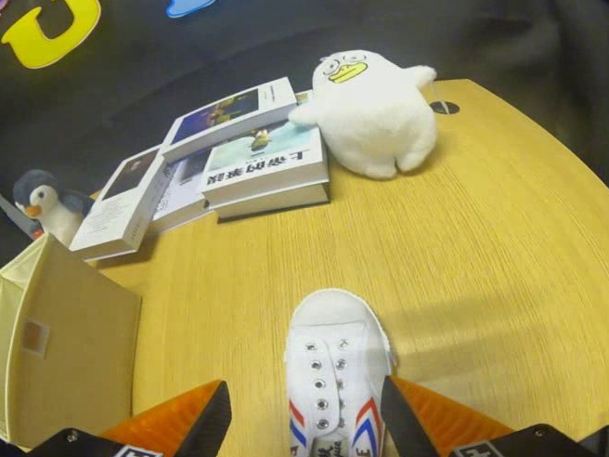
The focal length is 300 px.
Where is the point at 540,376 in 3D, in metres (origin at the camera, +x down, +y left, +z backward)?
(0.136, -0.206, -0.172)

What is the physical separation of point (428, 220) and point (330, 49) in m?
0.550

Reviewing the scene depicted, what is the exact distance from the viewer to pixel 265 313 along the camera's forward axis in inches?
12.02

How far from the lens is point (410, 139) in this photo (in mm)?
342

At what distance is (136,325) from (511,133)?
0.647 meters

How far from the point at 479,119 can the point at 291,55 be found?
443 mm

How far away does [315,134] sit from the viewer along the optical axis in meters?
0.383

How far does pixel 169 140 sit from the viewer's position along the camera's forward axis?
1.587ft

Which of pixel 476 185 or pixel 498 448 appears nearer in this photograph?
pixel 498 448

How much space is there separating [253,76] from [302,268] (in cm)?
58.2

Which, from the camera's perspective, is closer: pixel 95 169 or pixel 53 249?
pixel 53 249

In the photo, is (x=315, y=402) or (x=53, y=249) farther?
(x=53, y=249)

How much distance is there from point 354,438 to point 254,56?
783 millimetres

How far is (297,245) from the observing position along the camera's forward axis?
0.356 m

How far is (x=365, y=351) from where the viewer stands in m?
0.205

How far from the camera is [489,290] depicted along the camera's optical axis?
0.244 meters

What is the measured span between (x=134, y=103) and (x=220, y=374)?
0.759 metres

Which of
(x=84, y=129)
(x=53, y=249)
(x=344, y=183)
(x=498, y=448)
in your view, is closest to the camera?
(x=498, y=448)

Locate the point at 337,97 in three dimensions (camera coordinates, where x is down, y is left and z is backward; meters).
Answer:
(-0.187, -0.040, -0.343)

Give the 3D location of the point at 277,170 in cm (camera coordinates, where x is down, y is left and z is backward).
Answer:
(-7.9, 3.2, -35.1)

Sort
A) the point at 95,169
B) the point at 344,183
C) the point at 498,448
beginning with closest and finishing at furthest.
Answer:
the point at 498,448 → the point at 344,183 → the point at 95,169

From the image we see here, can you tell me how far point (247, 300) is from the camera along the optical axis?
0.325m

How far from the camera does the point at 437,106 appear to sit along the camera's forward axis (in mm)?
482
